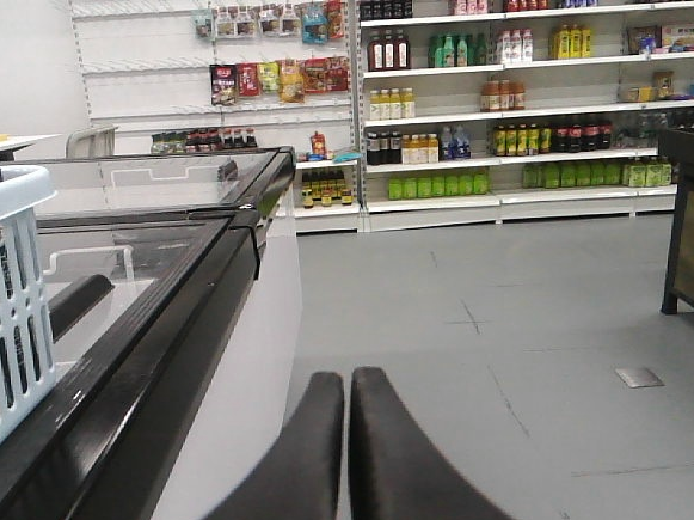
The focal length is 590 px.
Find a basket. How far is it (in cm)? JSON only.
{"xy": [8, 300], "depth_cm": 35.2}
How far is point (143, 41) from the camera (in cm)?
399.3
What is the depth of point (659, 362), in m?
2.098
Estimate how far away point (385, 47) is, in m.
3.780
